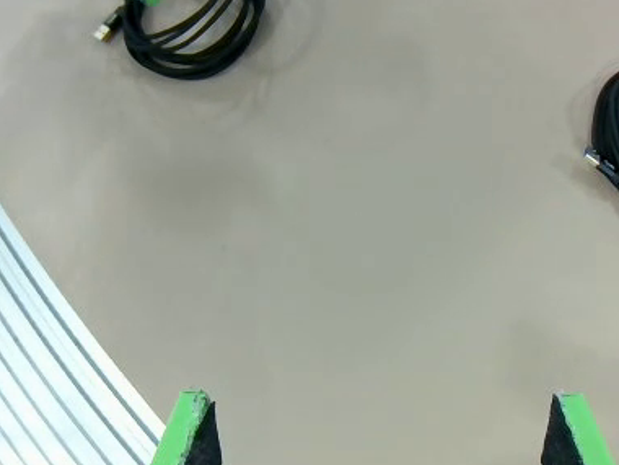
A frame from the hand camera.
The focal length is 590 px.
Q1. Work out which of point (61, 317) and point (132, 172) is closer to the camera. Use a full sentence.
A1. Of point (61, 317) and point (132, 172), the one in front from the camera's view is point (132, 172).

Q2. I need to know which is nearer the camera, point (25, 382) or point (124, 314). Use a full sentence.
A2. Of point (25, 382) and point (124, 314), nearest the camera position is point (124, 314).

Q3. Let me know the depth of point (245, 146). Use a full sentence.
A3. The range from the camera to point (245, 146) is 44.1 centimeters.

Q4. Please tell me the depth of point (250, 397) as seen from the camera. Use a full sentence.
A4. Relative to the camera, point (250, 397) sits at a depth of 41.0 centimeters.

Q5. Let me know the depth of point (465, 434). Use a full sentence.
A5. The camera is separated from point (465, 434) by 38.7 centimeters.

Q6. Calculate the distance from point (124, 314) to point (245, 146). Use a full sentence.
A6. Measured point to point, point (124, 314) and point (245, 146) are 15.7 centimeters apart.

